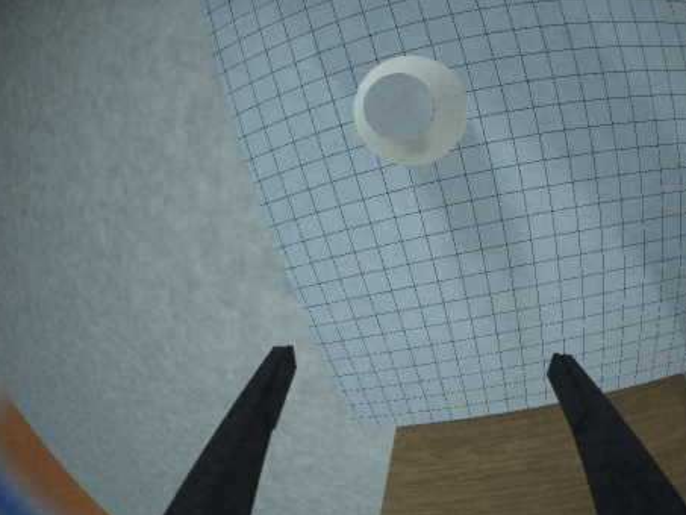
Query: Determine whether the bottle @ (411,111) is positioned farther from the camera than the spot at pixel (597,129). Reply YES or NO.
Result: NO
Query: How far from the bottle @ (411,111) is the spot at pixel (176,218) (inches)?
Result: 46.0 in
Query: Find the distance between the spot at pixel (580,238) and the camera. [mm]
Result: 296 mm
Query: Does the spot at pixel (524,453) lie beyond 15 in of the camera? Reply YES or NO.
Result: YES
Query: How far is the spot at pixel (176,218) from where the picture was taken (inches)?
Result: 45.4 in
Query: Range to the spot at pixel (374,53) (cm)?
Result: 29.2 cm
